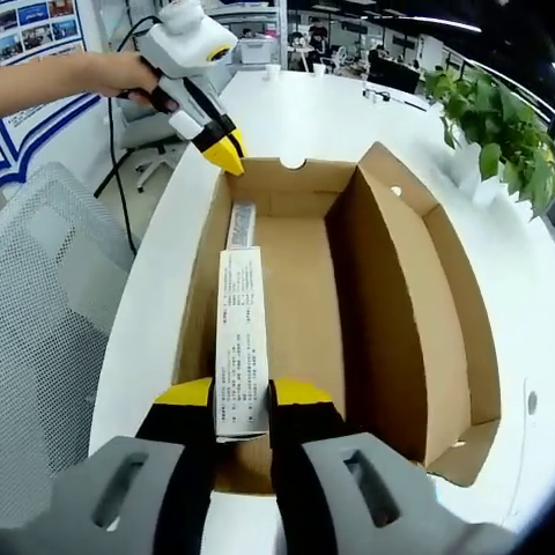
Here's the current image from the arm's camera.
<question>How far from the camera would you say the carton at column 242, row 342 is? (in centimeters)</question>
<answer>12.2 centimeters</answer>
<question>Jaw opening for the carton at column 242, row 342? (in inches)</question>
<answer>1.0 inches</answer>
